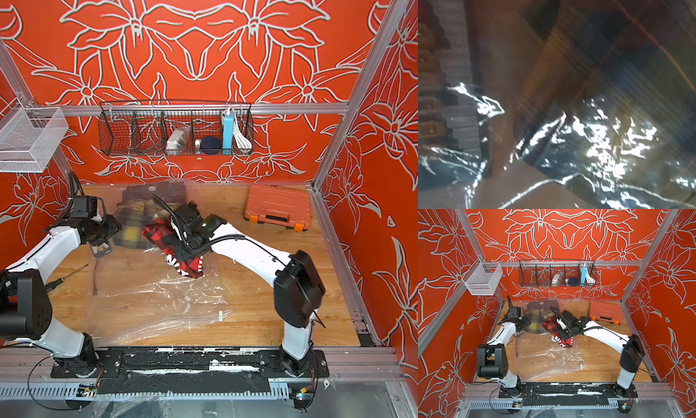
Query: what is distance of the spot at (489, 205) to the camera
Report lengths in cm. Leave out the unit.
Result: 19.2
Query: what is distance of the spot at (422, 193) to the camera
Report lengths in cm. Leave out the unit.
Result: 18.4
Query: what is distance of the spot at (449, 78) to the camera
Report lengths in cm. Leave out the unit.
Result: 18.8
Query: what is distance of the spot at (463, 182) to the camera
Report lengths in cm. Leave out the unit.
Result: 18.9
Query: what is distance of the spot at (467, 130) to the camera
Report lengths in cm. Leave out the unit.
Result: 19.1
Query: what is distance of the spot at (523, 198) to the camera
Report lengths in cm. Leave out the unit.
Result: 19.7
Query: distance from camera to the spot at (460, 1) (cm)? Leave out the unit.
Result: 19.7
